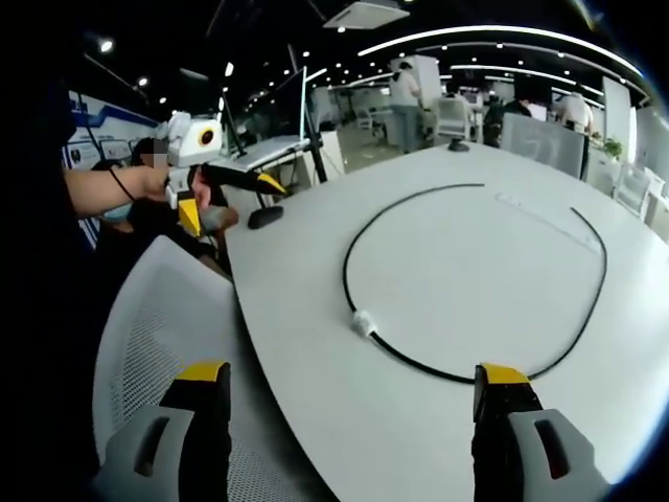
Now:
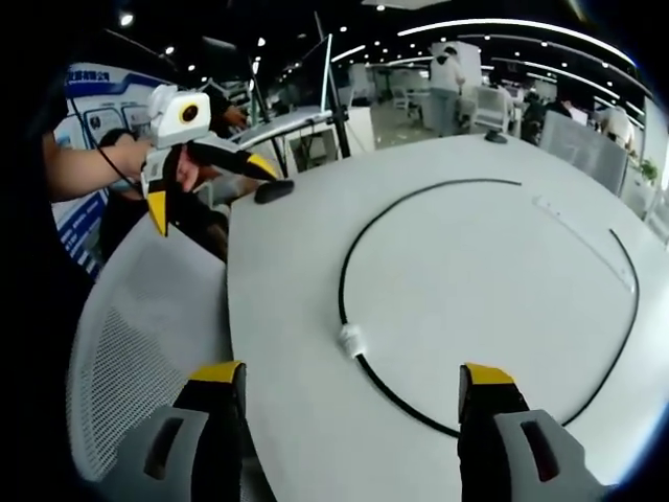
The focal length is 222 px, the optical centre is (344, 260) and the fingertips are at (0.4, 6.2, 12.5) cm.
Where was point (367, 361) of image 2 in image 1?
[380, 336]
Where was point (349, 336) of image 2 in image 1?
[361, 319]
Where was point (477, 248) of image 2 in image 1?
[452, 241]
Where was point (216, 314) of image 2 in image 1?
[232, 325]
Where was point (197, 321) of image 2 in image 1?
[215, 332]
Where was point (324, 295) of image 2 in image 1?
[331, 292]
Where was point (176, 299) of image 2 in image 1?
[194, 314]
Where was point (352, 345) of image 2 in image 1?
[364, 326]
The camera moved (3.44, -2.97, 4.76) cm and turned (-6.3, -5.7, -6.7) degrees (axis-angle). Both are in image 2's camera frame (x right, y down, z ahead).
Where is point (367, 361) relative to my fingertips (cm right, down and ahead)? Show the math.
In image 1: (380, 336)
Lens distortion: too large to triangulate
Depth by eye ≈ 19.3 cm
Right of the camera ≈ 2.2 cm
Down from the camera ≈ 9.6 cm
From the fingertips = (right, down, depth) - fingertips = (2.2, 9.6, 19.3) - (0.4, 6.2, 12.5) = (1.8, 3.4, 6.8) cm
Between the fingers? no
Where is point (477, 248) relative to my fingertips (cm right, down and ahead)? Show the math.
In image 1: (452, 241)
Lens distortion: large, but it mostly cancels out here
Corrected for the turn = (452, 241) rotated by (6.3, 5.7, 6.7) degrees = (486, 229)
Shift in y = 229 - 248 = -19 px
Pixels from centre = 229 - 260 = -31 px
Depth = (focal length · move down - pixels from centre · move ahead) / shift = (222 · (-2.97) - (-31) · 4.76) / (-19) = (-659.34 - (-147.56)) / (-19) = -511.78 / (-19) = 26.9 cm
Right of the camera ≈ 18.5 cm
Down from the camera ≈ -1.6 cm
From the fingertips = (right, down, depth) - fingertips = (18.5, -1.6, 26.9) - (0.4, 6.2, 12.5) = (18.1, -7.8, 14.4) cm
Between the fingers? no
